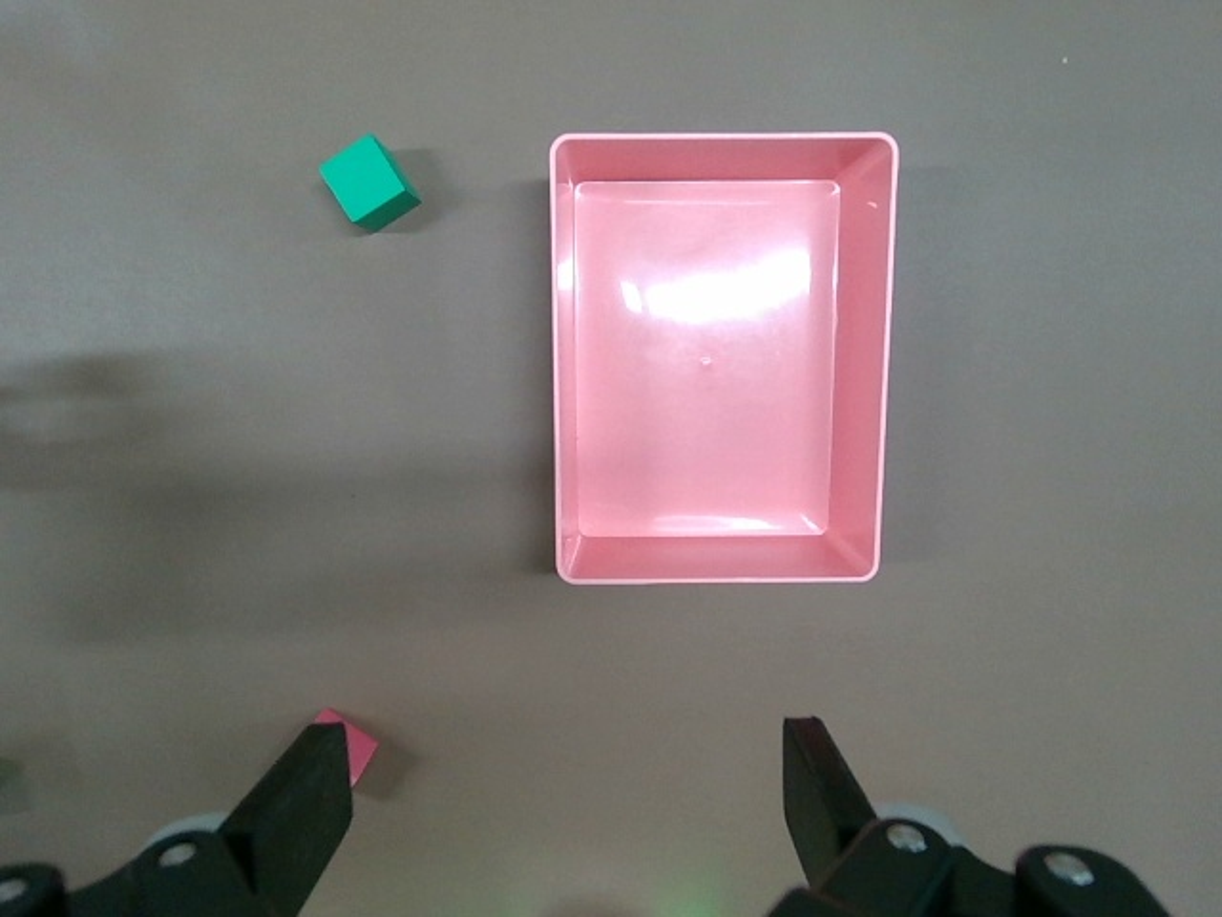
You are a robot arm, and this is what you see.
how wide is the green cube seen at (363,172), more than 9 centimetres? True or false?
Answer: false
For this image, determine the depth of the pink tray seen at (722,258). [cm]
Answer: approximately 61.3 centimetres
